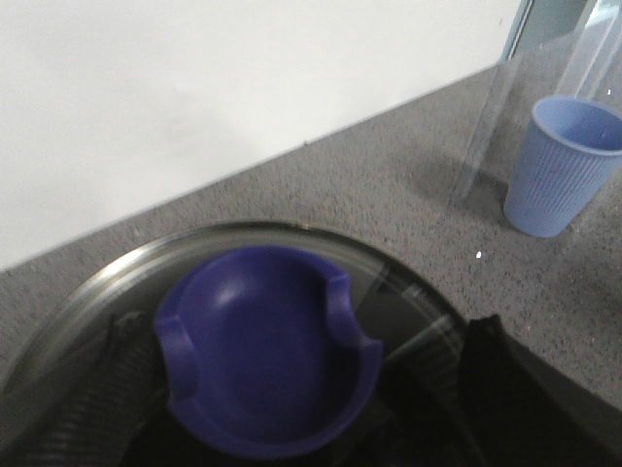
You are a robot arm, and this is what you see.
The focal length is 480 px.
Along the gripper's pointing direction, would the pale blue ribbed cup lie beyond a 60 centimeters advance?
Nope

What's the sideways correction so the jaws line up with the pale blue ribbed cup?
Right by 20.3 centimeters

